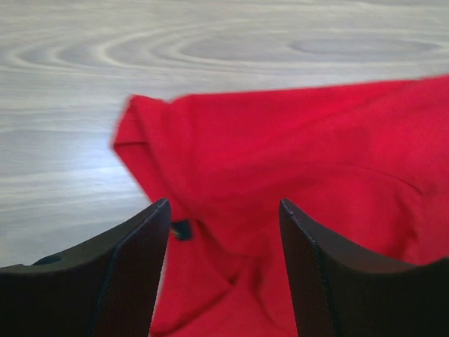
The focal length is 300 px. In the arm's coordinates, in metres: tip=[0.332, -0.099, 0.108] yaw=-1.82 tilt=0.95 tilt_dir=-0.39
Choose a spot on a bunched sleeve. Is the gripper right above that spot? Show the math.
Bunched sleeve: pixel (155, 134)
Spot straight below the gripper: (207, 198)
Gap right in the image: about -0.039 m
Gap up in the image: about 0.047 m
Image right, in the arm's axes = (cos(yaw), sin(yaw)) = (cos(-1.82), sin(-1.82)) = (-0.247, -0.969)
Image up, in the arm's axes = (-sin(yaw), cos(yaw)) = (0.969, -0.247)
Move = gap right * image right + gap up * image up = -0.039 * (-0.247, -0.969) + 0.047 * (0.969, -0.247) = (0.055, 0.026) m
Target = tip + move = (0.332, -0.099) + (0.055, 0.026) = (0.387, -0.073) m
Length of the move = sqrt(0.055^2 + 0.026^2) = 0.061 m
Lined up (within 0.02 m)? 0.061 >= 0.02, so no
